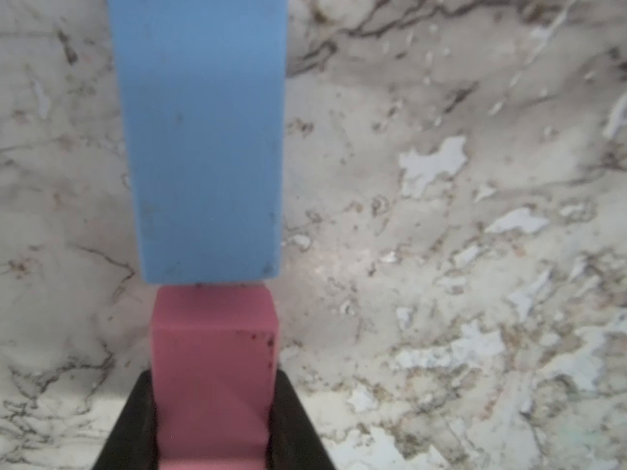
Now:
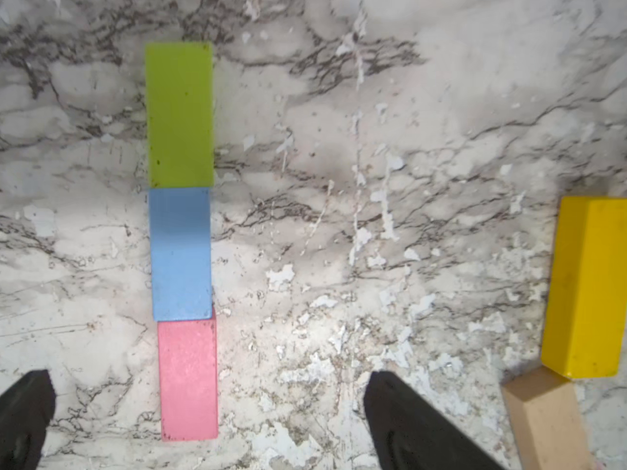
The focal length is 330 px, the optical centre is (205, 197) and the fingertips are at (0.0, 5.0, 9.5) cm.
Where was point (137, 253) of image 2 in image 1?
[98, 108]
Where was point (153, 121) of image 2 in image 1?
out of view
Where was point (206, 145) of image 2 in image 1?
out of view
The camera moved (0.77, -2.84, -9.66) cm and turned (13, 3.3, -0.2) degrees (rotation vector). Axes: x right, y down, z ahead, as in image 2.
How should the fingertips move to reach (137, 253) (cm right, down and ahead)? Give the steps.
Same point in image 1: (98, 108)
Lens distortion: small, but non-square pixels can throw off triangulation
Estimated depth ≈ 16.8 cm
Right of the camera ≈ -3.5 cm
Down from the camera ≈ 2.6 cm
Offset = (right, down, depth) - fingertips = (-3.5, 2.6, 16.8) - (0.0, 5.0, 9.5) = (-3.5, -2.4, 7.3) cm
Is that point where the fingertips would close? no
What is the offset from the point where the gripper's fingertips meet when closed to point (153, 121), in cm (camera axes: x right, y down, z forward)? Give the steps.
Same point in image 1: out of view, so can't triangulate
Estimated depth ≈ 14.6 cm
Right of the camera ≈ -2.3 cm
Down from the camera ≈ -3.2 cm
Offset = (right, down, depth) - fingertips = (-2.3, -3.2, 14.6) - (0.0, 5.0, 9.5) = (-2.3, -8.2, 5.1) cm
Is that point where the fingertips would close? no
